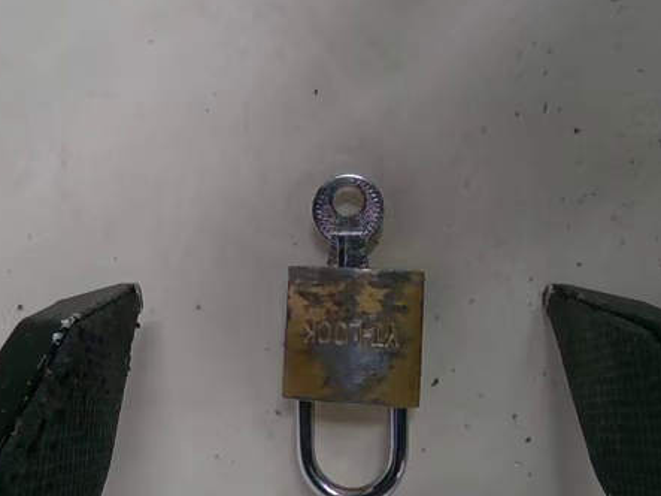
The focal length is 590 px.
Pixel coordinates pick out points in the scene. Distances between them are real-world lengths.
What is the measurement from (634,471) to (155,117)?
98 millimetres

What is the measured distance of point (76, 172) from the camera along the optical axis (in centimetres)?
11.4

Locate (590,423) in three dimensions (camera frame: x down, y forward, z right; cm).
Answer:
(2.7, 9.3, 4.0)

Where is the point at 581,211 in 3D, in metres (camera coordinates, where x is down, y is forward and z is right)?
(-0.006, 0.106, 0.044)

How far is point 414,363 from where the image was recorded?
97 millimetres

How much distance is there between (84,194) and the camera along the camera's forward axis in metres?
0.113

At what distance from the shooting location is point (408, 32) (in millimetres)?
111

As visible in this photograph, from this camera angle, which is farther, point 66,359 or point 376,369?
point 376,369

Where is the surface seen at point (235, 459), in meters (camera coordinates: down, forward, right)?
(0.037, 0.103, -0.017)

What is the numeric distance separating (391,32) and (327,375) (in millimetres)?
64

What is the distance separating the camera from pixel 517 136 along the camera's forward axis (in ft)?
0.355

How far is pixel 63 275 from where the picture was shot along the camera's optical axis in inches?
4.38

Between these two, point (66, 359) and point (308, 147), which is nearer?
point (66, 359)

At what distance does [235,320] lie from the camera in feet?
0.350

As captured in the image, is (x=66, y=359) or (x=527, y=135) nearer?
(x=66, y=359)

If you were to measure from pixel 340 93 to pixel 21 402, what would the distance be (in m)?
0.076

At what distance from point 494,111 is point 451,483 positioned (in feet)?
0.214

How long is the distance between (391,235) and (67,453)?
6.3 centimetres

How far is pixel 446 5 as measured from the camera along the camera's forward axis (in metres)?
0.110

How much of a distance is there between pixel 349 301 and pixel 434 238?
0.066 feet

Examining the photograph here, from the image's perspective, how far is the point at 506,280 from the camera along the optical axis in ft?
0.344
